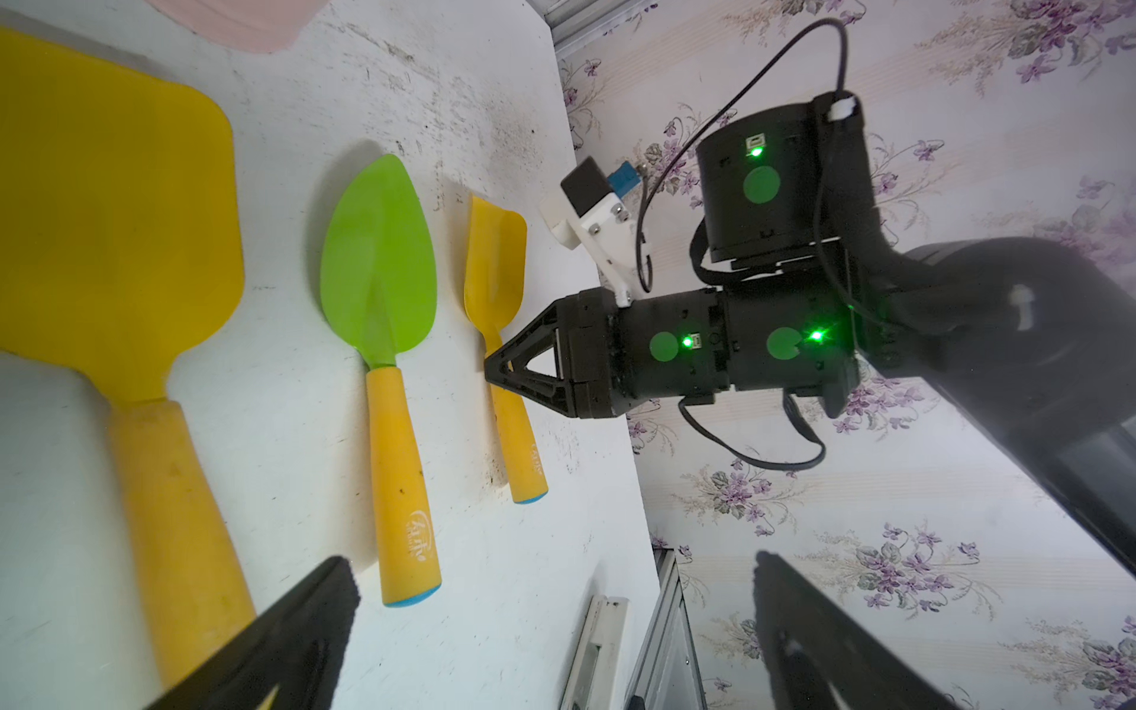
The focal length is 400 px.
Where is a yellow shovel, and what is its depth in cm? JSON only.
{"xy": [499, 230], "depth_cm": 29.9}
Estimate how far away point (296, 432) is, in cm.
17.5
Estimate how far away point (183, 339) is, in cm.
14.0
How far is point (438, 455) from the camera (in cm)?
24.2
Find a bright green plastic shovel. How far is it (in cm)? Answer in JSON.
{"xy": [376, 267], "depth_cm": 21.4}
